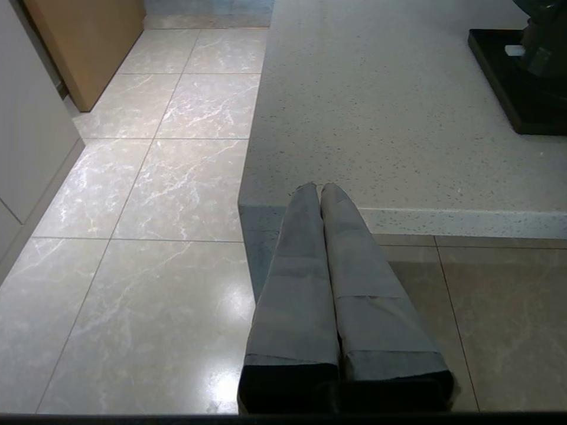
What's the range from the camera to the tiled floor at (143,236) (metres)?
The depth is 1.424 m.
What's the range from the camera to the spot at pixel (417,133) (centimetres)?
About 44.8 cm from the camera.
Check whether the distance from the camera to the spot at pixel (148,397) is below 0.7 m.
no
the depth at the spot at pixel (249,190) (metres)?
It's about 0.388 m away.
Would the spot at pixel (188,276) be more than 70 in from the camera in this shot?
no
